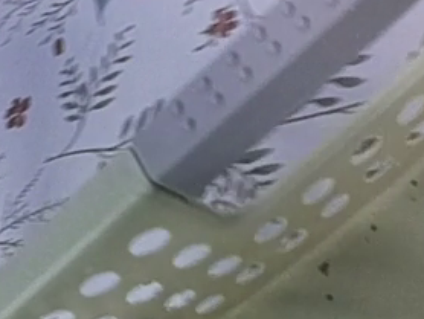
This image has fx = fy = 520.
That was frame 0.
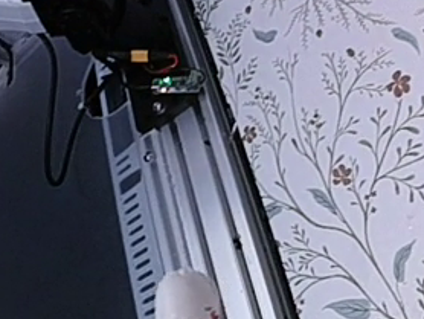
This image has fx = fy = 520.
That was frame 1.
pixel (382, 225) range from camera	0.332 meters
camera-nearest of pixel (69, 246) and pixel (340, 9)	pixel (340, 9)
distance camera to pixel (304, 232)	0.366 meters
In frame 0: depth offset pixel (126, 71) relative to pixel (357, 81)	0.045 meters
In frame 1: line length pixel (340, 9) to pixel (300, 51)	0.048 meters
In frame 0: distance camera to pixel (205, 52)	0.194 meters
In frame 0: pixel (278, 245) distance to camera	0.147 meters
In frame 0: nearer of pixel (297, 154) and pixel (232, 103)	pixel (232, 103)
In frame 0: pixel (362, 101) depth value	0.162 meters
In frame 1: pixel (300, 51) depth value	0.417 meters
